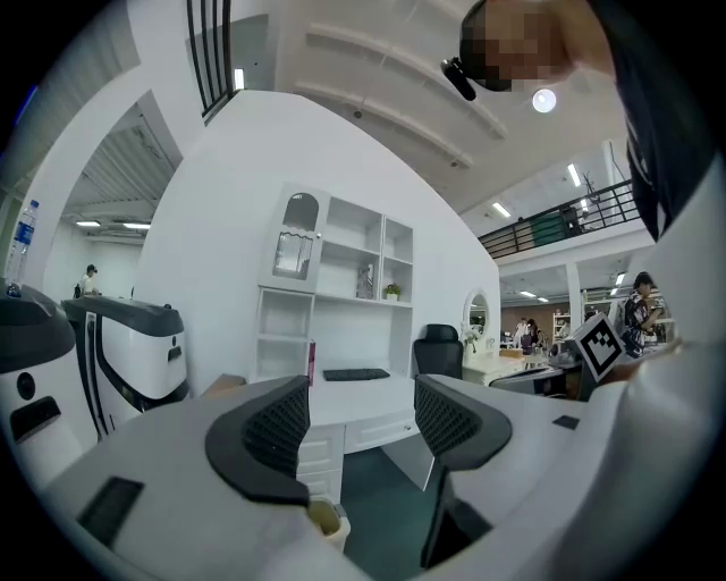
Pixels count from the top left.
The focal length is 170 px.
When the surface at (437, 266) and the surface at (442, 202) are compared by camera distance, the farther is the surface at (442, 202).
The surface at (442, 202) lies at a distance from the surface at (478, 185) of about four hundred fifty-eight centimetres.
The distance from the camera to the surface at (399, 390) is ninety-four centimetres.
